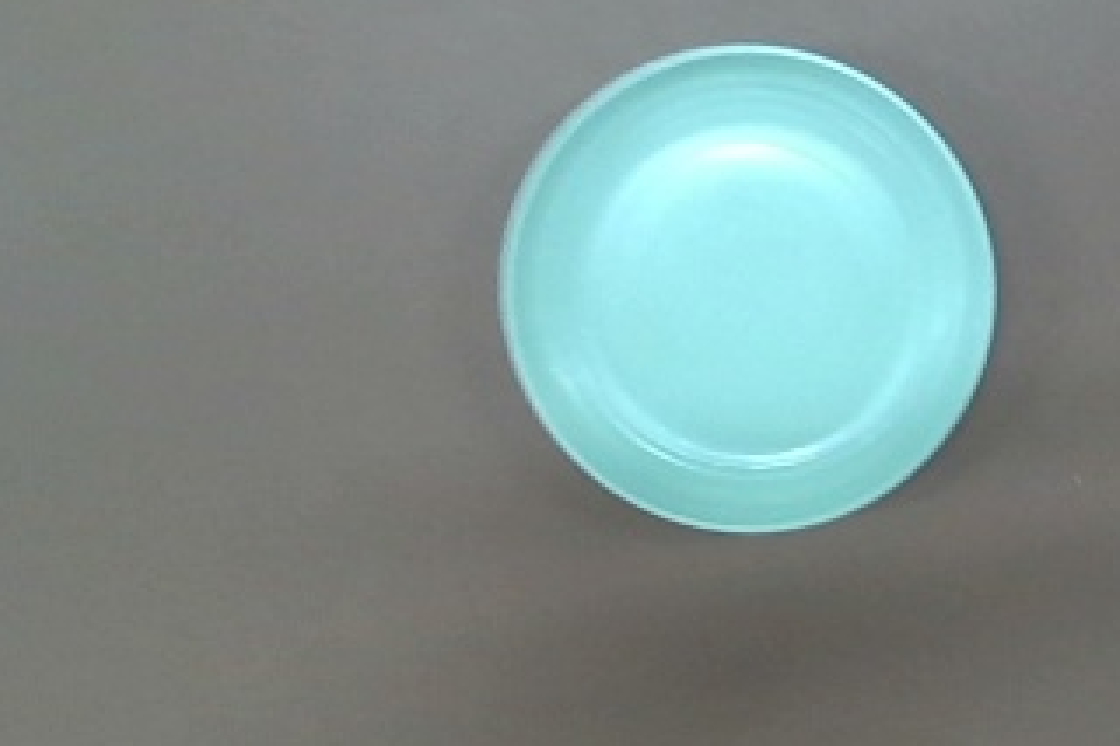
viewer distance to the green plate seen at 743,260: 22.1in
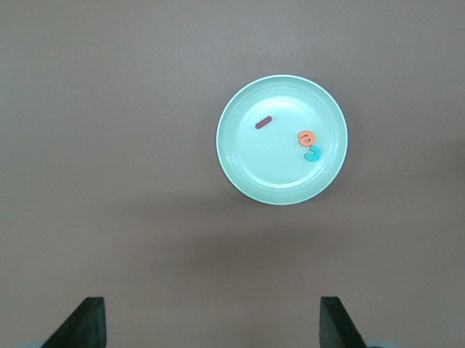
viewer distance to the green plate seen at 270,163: 22.5in
